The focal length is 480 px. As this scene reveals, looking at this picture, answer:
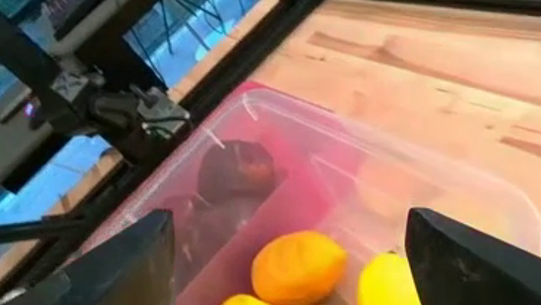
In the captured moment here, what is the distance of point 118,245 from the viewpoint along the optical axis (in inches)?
3.24

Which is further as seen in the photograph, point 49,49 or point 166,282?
point 49,49

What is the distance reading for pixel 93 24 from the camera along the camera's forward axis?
36.04 inches

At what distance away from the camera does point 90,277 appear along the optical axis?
0.070m

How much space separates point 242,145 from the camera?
0.374 metres

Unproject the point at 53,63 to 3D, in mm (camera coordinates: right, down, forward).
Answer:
(-277, -113, 593)

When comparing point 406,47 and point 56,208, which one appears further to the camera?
point 56,208

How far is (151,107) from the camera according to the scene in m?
0.787

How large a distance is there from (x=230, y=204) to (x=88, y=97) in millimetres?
324

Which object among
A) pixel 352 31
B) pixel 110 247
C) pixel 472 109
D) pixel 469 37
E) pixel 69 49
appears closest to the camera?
pixel 110 247

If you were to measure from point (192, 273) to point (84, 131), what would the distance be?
0.320 metres

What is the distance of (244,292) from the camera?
0.400 meters

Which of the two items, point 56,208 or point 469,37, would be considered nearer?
point 469,37

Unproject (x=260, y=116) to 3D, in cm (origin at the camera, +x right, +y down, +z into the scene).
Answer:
(-0.8, -2.7, 36.3)

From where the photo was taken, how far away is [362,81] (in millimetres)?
548

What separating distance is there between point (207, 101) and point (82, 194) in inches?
10.59

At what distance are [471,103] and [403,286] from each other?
0.670 ft

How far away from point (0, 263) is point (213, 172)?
576mm

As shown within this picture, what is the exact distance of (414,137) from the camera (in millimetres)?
448

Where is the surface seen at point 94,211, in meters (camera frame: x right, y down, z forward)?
(-0.252, 0.085, 0.670)

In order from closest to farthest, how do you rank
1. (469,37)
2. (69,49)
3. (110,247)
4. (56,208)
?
(110,247) < (469,37) < (56,208) < (69,49)

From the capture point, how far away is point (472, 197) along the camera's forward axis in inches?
7.87

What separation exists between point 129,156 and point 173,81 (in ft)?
8.097
